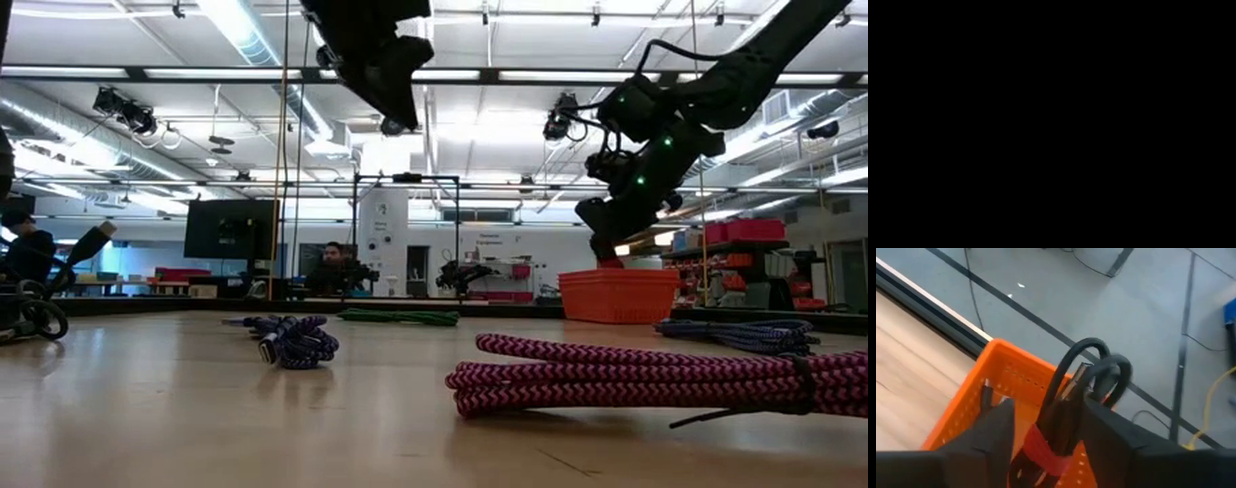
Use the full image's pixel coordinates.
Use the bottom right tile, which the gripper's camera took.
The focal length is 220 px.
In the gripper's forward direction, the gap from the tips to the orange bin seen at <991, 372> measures 0.08 m.
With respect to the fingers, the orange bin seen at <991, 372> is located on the left.
